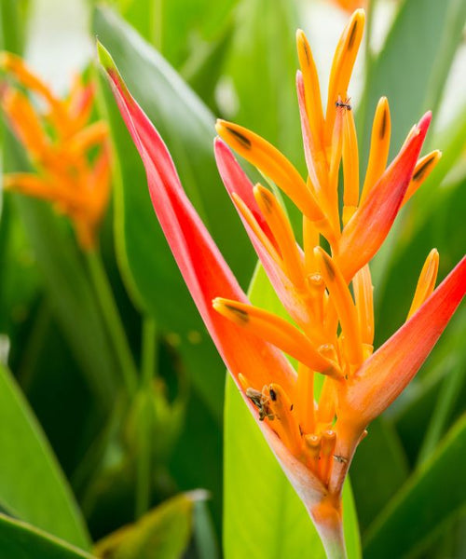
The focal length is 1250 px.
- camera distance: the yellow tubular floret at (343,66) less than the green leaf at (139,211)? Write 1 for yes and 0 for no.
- 1
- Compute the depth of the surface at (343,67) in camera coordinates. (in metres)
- From the lens, the surface at (343,67) is about 0.299 m away.
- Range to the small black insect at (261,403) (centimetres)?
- Relative to the camera, the small black insect at (261,403) sits at a depth of 29.4 cm.
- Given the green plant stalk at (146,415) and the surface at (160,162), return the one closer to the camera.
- Of the two, the green plant stalk at (146,415) and the surface at (160,162), the one nearest the camera is the surface at (160,162).
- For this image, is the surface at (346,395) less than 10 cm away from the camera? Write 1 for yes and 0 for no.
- 0
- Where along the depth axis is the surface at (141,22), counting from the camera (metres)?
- The surface at (141,22) appears at a camera distance of 0.514 m.
